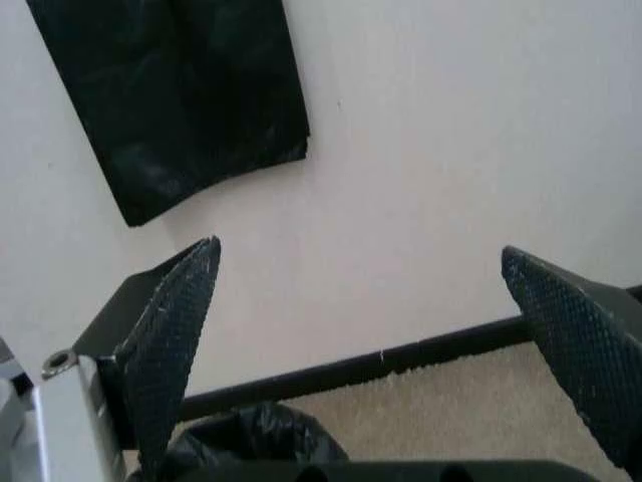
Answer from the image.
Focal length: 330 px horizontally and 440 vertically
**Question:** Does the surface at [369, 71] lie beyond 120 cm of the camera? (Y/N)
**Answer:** N

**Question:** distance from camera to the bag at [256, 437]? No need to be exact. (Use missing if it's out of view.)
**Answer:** 35 cm

